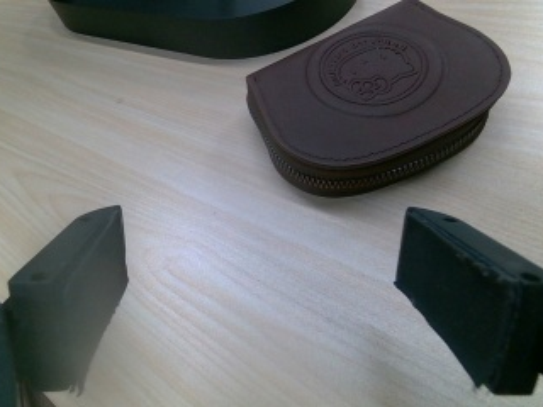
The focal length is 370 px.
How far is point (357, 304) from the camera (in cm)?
14.2
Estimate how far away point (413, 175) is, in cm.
16.5
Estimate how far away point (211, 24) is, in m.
0.23
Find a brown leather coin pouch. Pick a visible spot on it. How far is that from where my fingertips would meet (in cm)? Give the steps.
Where the fingertips would meet: at (257, 224), depth ≈ 11.2 cm
Brown leather coin pouch: at (370, 105), depth ≈ 16.1 cm
Ahead = object depth − fingertip depth = 16.1 − 11.2 = 4.9 cm
Right of the fingertips ≈ 5.3 cm
Down from the fingertips ≈ -4.9 cm
Straight-line distance = √(ahead² + right² + down²) = √(4.9² + 5.3² + (-4.9)²) = 8.7 cm
